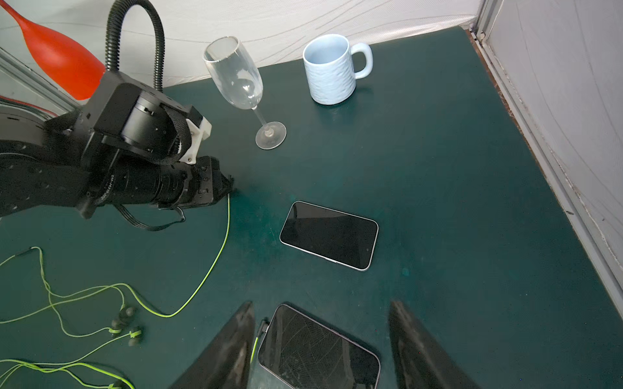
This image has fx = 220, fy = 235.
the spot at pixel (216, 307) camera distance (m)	0.33
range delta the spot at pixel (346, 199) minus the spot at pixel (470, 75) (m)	-0.06
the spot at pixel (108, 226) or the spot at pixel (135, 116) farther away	spot at pixel (108, 226)
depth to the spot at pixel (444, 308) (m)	0.27
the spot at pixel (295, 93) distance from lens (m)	0.52
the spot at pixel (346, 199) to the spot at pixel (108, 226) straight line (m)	0.49
